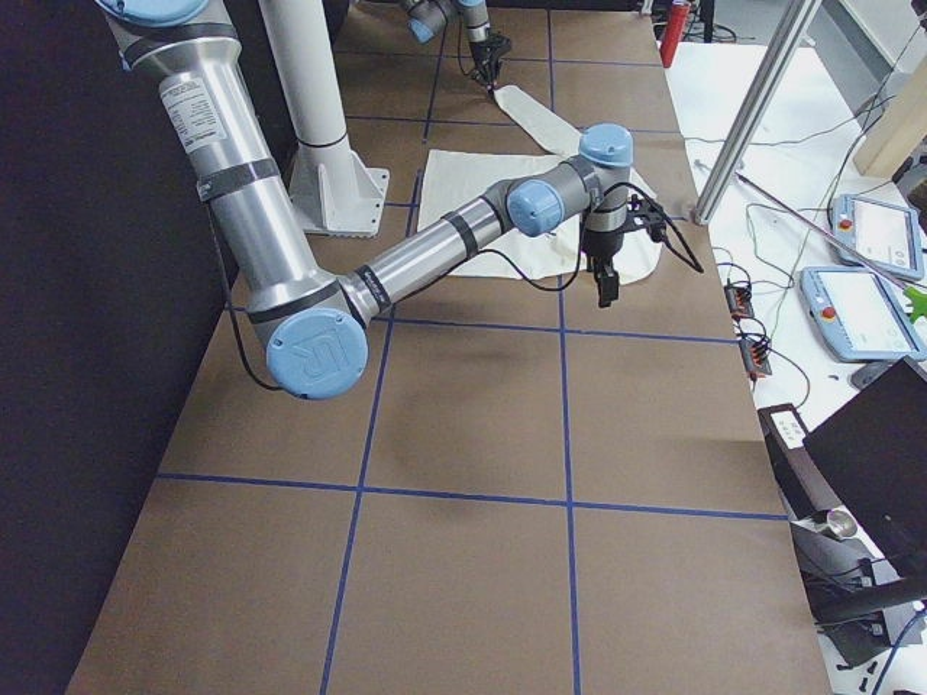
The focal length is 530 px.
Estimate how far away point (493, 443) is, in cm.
107.2
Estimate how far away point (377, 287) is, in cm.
79.7
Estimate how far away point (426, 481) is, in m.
1.030
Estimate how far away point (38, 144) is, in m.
0.748
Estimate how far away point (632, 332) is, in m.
1.232
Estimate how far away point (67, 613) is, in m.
0.889
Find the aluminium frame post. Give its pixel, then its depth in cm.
(794, 23), 101.5 cm
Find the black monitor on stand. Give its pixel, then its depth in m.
(853, 485), 0.927 m
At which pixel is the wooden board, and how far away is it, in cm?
(898, 131), 159.5 cm
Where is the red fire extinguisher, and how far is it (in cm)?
(675, 23), 197.0 cm
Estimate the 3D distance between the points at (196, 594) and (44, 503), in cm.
27.9
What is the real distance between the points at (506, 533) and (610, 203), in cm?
60.1
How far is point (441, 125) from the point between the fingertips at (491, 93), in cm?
22.8
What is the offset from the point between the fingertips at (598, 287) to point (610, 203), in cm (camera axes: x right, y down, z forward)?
-3.5, -10.6, -20.5
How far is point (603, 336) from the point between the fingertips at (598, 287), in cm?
24.9
